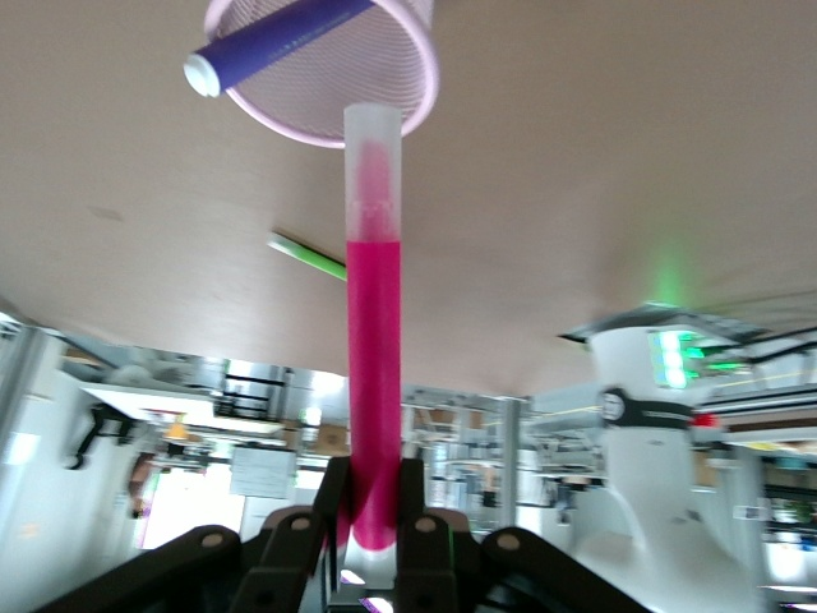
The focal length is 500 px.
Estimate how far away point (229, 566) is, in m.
0.107
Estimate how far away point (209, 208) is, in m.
0.500
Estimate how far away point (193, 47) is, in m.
0.307
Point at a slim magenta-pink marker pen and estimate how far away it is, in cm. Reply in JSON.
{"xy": [374, 321], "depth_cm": 13.4}
